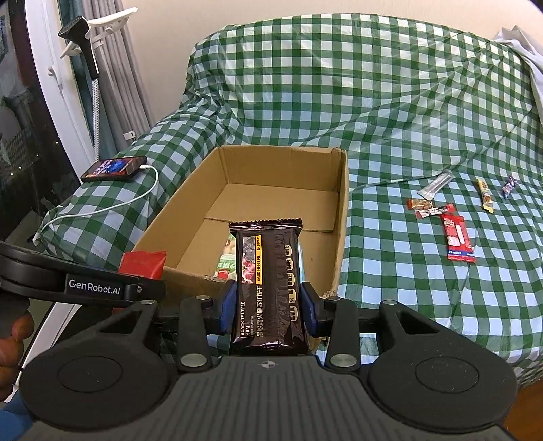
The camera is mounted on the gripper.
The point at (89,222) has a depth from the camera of 14.0 inches.
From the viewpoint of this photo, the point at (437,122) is 22.3 inches away.
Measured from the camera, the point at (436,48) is 19.2 inches away.
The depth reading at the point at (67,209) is 14.4 inches.
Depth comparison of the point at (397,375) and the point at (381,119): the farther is the point at (381,119).
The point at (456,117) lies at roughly 21.5 inches from the camera.
